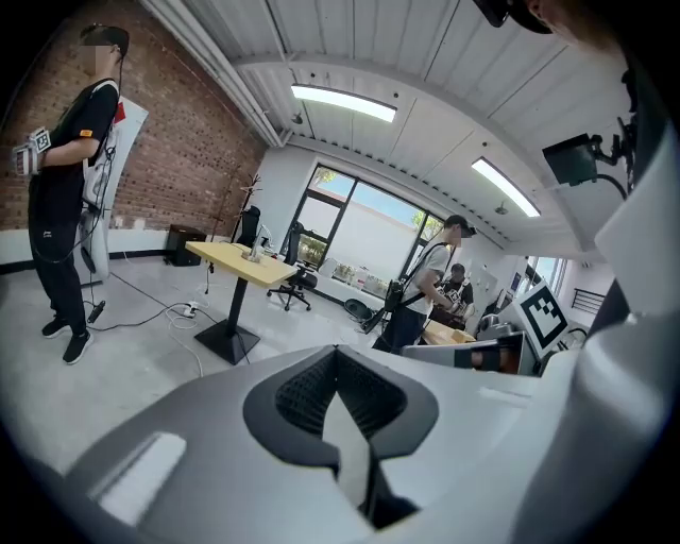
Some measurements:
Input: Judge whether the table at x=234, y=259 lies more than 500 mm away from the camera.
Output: Yes.
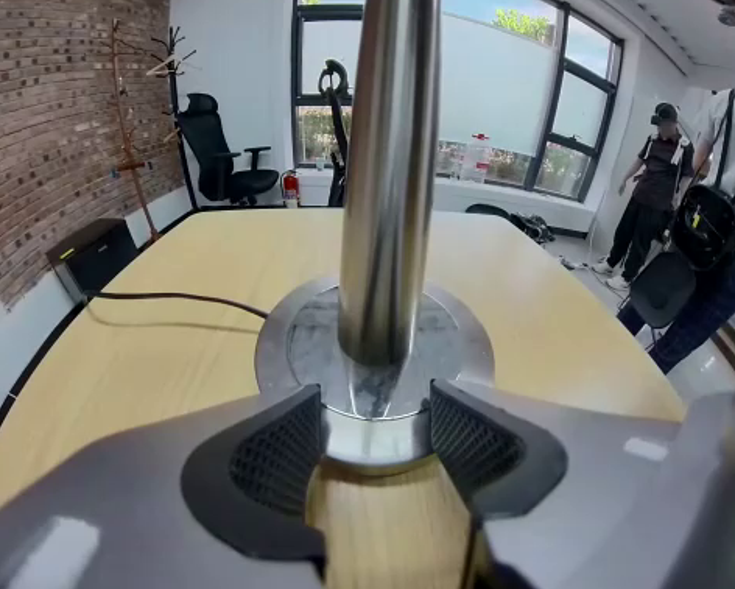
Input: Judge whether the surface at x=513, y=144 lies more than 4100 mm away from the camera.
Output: No.
